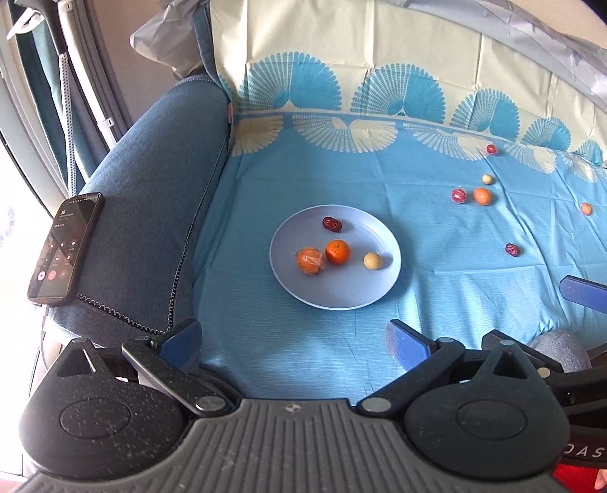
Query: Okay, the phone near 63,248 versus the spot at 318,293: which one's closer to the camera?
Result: the phone near 63,248
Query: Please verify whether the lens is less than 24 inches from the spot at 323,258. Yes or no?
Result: yes
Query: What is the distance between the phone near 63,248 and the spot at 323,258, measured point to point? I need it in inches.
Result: 13.4 inches
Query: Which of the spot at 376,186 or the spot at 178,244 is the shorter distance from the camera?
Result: the spot at 178,244
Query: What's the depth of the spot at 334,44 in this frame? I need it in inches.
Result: 21.0 inches
